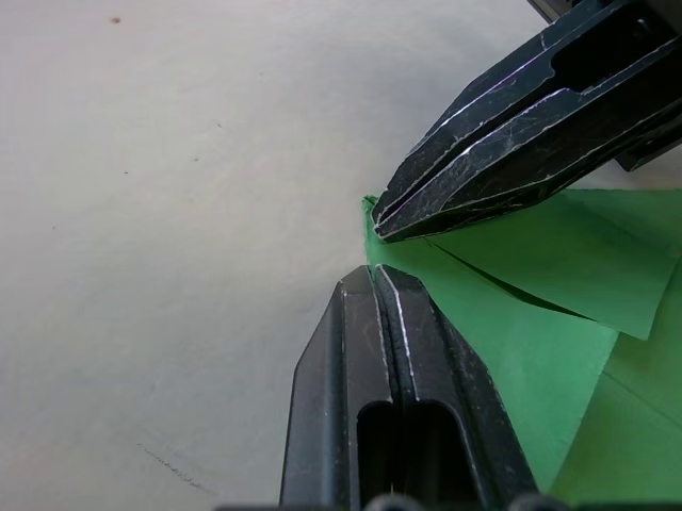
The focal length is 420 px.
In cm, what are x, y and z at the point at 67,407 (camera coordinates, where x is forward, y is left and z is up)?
(8.1, 5.4, -3.0)

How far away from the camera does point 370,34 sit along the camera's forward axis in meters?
0.149

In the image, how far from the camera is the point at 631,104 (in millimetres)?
81

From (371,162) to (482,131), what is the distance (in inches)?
1.37

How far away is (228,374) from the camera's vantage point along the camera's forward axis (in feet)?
0.288

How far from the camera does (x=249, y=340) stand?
92 mm

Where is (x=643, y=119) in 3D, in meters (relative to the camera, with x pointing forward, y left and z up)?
(0.081, -0.059, 0.026)

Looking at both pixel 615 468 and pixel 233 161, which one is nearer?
pixel 615 468

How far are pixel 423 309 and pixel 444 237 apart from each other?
0.042 m

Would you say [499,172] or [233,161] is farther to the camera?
[233,161]

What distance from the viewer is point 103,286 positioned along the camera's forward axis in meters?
0.093

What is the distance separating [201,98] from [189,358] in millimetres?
78

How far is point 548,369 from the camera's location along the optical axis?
91mm

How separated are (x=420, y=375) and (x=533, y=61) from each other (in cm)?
7.6

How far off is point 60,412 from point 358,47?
5.33 inches

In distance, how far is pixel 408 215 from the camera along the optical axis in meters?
0.103

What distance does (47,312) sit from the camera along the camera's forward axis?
89 mm

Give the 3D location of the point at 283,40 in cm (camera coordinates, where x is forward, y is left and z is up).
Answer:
(14.2, 1.9, 7.2)

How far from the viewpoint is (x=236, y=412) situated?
0.277ft

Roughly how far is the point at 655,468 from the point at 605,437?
1.1cm
